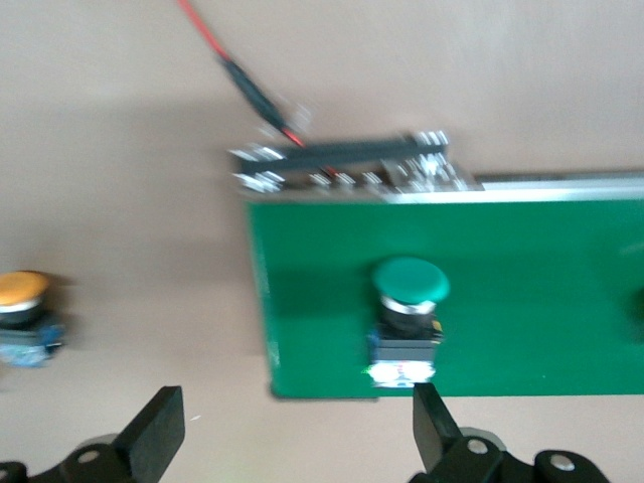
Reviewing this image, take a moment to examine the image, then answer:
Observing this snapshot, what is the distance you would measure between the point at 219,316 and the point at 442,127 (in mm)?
232

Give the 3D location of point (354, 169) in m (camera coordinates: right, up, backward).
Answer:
(0.017, 0.043, -0.222)

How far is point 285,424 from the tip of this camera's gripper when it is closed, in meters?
0.259

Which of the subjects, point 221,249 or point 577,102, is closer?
point 577,102

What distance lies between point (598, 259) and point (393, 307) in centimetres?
12.2

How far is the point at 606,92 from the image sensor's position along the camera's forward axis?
24.9 cm

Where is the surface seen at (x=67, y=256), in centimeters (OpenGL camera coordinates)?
(-20.8, -0.8, -31.2)

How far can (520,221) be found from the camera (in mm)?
217

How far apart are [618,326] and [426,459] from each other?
19.2 centimetres

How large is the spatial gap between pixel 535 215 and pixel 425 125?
93 millimetres

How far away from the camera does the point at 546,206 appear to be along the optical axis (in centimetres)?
21.3

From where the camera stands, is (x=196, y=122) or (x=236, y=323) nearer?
(x=196, y=122)

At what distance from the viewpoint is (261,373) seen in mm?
363

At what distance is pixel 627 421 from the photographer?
380 millimetres

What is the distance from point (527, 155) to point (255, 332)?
256mm

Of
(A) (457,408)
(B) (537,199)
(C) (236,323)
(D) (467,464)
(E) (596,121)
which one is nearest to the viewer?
(D) (467,464)

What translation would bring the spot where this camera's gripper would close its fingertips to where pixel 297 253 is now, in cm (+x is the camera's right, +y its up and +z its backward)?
(-0.6, 5.8, -6.6)

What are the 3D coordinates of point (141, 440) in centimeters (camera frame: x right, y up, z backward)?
(-5.5, -5.8, -11.5)

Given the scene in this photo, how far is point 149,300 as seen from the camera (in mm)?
329

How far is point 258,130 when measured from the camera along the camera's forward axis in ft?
0.869

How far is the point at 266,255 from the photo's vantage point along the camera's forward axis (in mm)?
231

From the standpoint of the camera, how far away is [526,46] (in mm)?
239

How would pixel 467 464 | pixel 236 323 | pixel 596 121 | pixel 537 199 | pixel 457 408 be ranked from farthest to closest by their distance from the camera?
pixel 457 408, pixel 236 323, pixel 596 121, pixel 537 199, pixel 467 464

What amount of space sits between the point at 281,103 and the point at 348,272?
0.120 metres

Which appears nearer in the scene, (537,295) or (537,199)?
(537,199)

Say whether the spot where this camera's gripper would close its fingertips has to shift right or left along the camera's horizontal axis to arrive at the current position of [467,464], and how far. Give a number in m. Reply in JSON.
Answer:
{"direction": "right", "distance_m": 0.046}

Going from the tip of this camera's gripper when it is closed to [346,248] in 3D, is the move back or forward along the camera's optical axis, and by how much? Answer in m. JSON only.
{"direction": "forward", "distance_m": 0.063}
